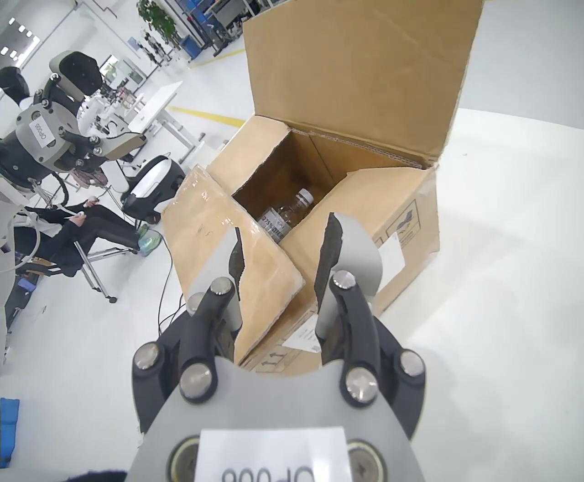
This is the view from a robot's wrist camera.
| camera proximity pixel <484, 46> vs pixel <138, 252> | Pixel <484, 46>. |
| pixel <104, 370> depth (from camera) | 5 feet. |
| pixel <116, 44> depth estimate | 16 feet. |
